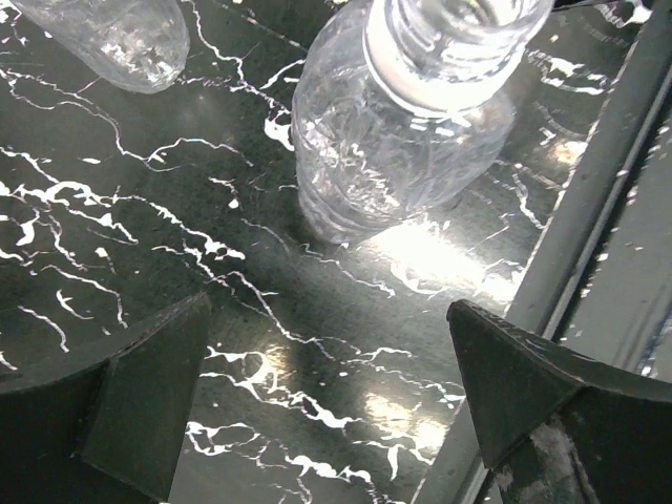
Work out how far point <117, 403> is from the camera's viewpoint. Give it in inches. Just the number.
3.5
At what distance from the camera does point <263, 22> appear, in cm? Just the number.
27.0
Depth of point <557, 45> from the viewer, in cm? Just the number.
28.3
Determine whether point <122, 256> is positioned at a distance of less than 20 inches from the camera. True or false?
True
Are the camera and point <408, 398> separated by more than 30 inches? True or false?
False
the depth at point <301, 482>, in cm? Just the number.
26.9
